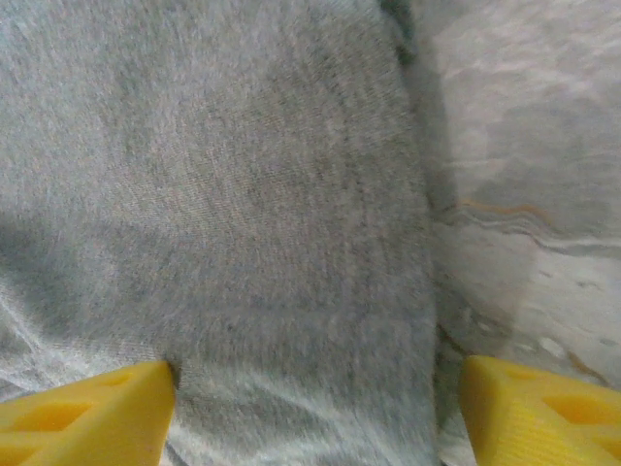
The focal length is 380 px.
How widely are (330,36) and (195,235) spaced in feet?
0.237

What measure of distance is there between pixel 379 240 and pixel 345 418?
4.3 cm

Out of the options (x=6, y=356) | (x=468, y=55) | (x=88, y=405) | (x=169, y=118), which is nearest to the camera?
(x=88, y=405)

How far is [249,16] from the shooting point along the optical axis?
0.106 meters

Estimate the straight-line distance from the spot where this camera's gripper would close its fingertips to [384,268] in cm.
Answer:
3.2

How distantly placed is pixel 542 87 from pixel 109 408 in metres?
0.110

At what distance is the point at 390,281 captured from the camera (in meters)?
0.094

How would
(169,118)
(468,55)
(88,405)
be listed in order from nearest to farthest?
(88,405), (468,55), (169,118)

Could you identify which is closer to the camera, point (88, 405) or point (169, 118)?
point (88, 405)

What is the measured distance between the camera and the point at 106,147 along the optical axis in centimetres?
13.6

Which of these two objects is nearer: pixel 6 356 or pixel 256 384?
pixel 256 384

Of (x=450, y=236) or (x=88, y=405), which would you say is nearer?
(x=88, y=405)

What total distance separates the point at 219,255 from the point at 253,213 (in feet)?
0.060

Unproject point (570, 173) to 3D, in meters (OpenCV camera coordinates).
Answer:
(0.058, -0.014, 0.084)

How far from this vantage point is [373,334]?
8.8 cm

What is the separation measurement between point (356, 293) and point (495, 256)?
0.036 metres

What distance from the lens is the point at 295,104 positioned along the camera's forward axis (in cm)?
10.4

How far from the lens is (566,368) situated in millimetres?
92

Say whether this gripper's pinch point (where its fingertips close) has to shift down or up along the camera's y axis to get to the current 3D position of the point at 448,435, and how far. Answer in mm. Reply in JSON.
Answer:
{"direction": "down", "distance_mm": 24}

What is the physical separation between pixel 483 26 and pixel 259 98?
5.9 centimetres

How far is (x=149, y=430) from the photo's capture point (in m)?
0.082

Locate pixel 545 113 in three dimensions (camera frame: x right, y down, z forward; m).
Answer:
(0.053, -0.027, 0.085)

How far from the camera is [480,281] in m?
0.098

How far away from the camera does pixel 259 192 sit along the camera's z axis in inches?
4.38

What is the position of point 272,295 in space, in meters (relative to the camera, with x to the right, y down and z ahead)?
(-0.011, 0.017, 0.106)

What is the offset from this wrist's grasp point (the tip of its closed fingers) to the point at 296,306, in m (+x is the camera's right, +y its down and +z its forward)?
(-0.005, -0.016, 0.008)

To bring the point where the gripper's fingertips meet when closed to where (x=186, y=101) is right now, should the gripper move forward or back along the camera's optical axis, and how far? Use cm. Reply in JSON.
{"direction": "forward", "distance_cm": 2.4}
